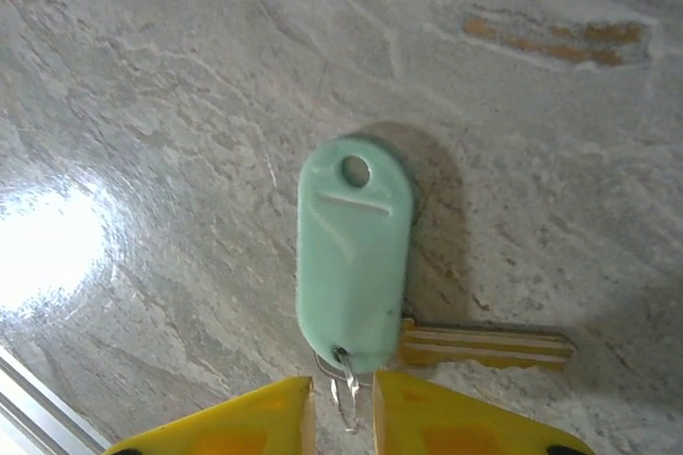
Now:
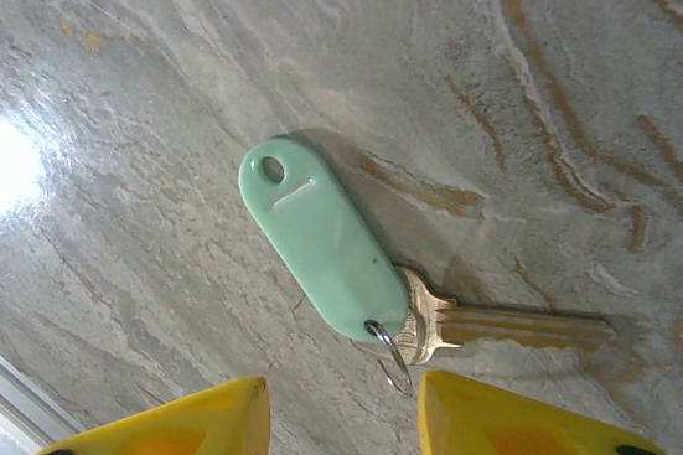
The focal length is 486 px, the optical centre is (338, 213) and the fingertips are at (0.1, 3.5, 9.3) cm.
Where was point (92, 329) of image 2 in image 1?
[146, 342]
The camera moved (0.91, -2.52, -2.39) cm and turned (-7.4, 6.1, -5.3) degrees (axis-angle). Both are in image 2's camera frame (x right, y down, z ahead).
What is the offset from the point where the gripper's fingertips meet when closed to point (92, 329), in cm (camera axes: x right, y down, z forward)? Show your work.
Same point in image 1: (146, 342)
Lens distortion: small
With the camera's turn undone = (146, 342) rotated by (7.4, -6.1, 5.3) degrees = (80, 260)
Disparity in y = 260 − 329 = -69 px
Pixels from centre = 260 − 213 = 47 px
Depth = (focal length × move down − pixels from centre × move ahead) ÷ disparity = (486 × (-2.52) − 47 × (-2.39)) ÷ (-69) = (-1224.72 − (-112.33)) ÷ (-69) = -1112.39 ÷ (-69) = 16.1 cm
Right of the camera ≈ -8.3 cm
Down from the camera ≈ 3.9 cm
Offset = (right, down, depth) − fingertips = (-8.3, 3.9, 16.1) − (0.1, 3.5, 9.3) = (-8.4, 0.4, 6.8) cm
Between the fingers? no
